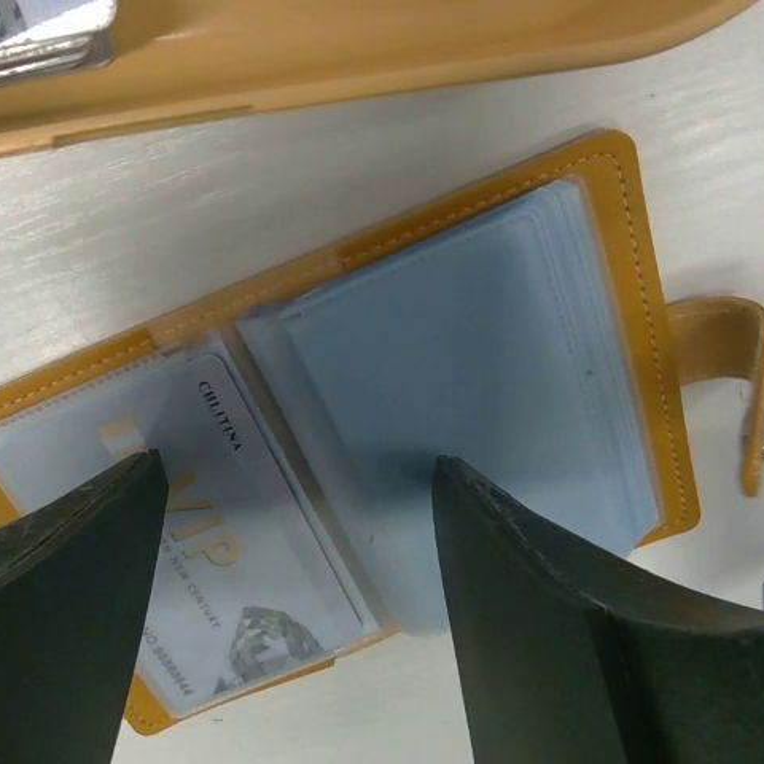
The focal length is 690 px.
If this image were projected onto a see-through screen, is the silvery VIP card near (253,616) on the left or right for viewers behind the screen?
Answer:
Right.
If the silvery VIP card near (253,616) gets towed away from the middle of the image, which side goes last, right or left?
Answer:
Right.
